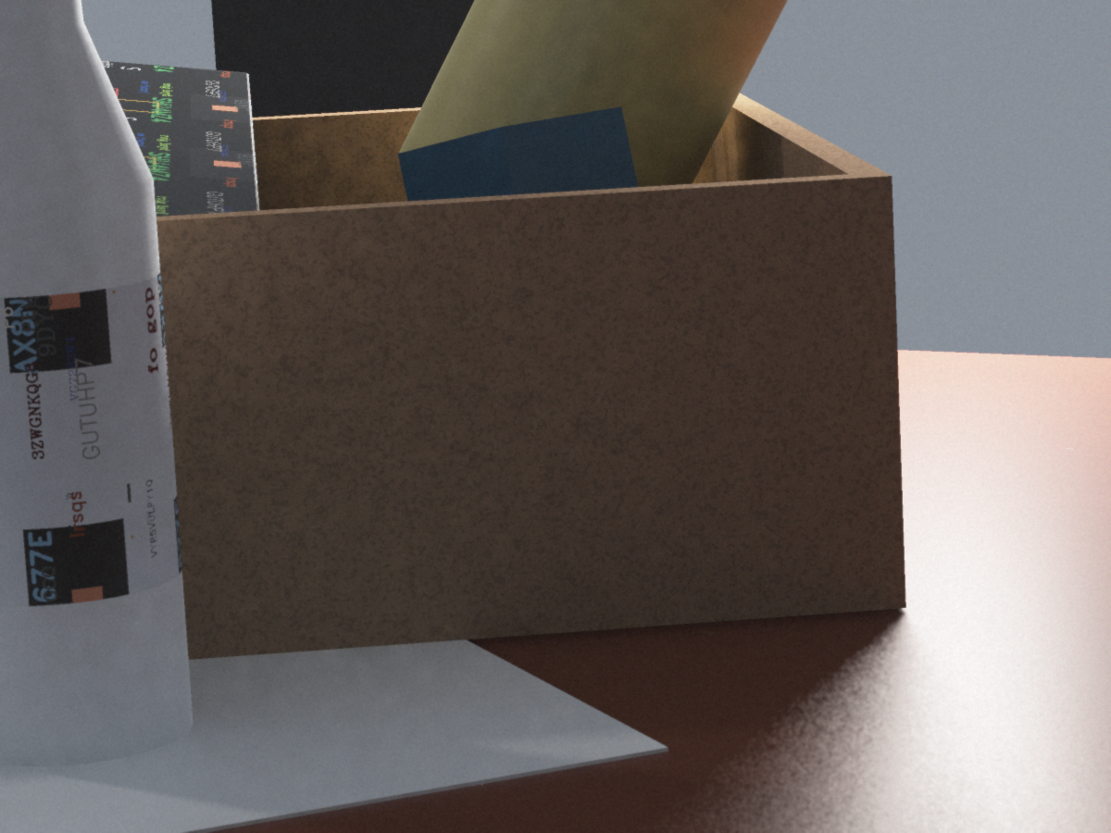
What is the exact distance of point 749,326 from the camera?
906 mm

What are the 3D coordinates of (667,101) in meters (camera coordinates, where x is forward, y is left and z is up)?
(1.049, -0.035, 0.099)

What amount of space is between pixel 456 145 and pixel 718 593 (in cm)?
15.2

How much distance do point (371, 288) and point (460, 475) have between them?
57mm

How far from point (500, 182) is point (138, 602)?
195 millimetres

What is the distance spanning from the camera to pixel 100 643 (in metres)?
0.808

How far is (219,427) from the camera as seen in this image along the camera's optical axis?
89.7 centimetres

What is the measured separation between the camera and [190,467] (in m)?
0.899

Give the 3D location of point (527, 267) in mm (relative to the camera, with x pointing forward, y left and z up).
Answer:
(897, 8, 40)

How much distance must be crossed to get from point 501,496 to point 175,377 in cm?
9.4

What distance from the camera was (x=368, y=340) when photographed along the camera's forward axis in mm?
897

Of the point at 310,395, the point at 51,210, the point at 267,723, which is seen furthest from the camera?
the point at 310,395

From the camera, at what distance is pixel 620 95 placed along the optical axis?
104.4cm

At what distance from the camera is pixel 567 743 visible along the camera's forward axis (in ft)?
2.648

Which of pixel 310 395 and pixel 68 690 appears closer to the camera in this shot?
pixel 68 690

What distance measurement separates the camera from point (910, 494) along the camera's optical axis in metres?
1.076

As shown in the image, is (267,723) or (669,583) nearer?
(267,723)

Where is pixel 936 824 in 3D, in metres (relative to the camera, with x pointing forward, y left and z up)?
(0.733, -0.084, -0.089)

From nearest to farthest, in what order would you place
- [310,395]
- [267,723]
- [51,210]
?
[51,210]
[267,723]
[310,395]

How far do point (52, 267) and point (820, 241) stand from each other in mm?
222

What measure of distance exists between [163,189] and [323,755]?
217 mm

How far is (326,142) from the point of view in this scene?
1176 millimetres

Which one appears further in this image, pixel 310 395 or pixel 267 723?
pixel 310 395
